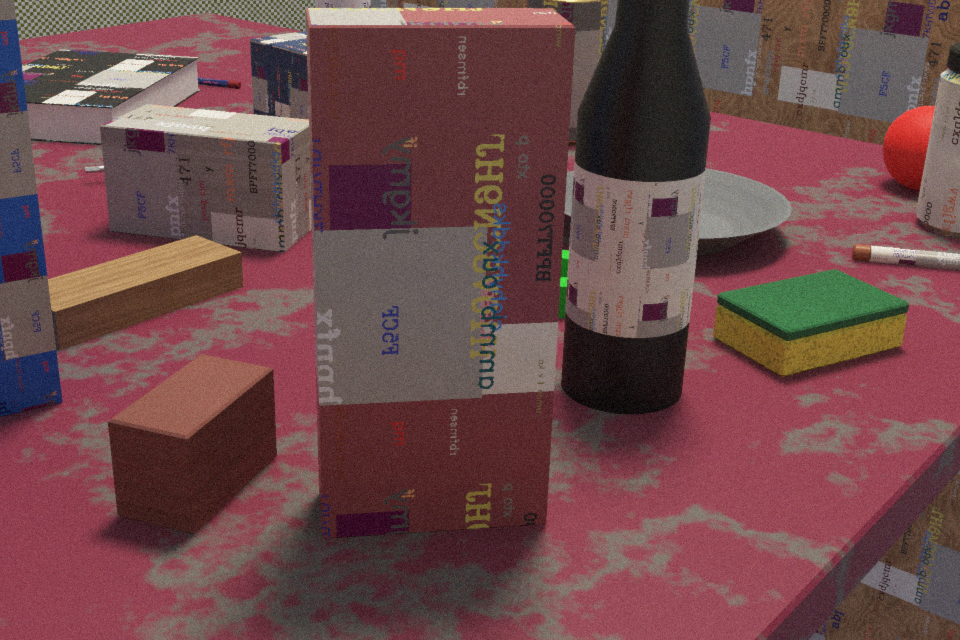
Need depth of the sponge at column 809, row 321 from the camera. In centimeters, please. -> I'd estimate 62.5cm.
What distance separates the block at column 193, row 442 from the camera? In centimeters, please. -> 46.7cm, roughly.
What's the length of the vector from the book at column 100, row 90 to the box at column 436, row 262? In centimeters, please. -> Close to 67.1cm.
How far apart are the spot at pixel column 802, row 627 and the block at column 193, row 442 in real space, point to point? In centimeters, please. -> Estimated: 24.2cm.
